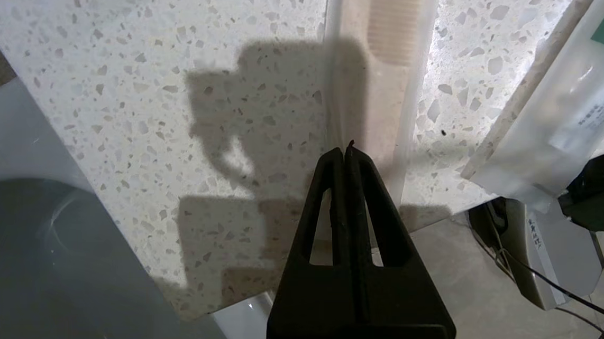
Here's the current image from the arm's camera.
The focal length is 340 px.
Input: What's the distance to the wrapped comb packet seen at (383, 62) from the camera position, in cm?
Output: 12.4
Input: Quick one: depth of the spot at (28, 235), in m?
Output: 0.834
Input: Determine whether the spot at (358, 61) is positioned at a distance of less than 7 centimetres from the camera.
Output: No.
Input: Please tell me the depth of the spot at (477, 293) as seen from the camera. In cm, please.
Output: 98.5
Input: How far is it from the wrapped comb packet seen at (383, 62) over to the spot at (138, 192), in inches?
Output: 4.4
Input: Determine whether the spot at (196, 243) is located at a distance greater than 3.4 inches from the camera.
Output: Yes.
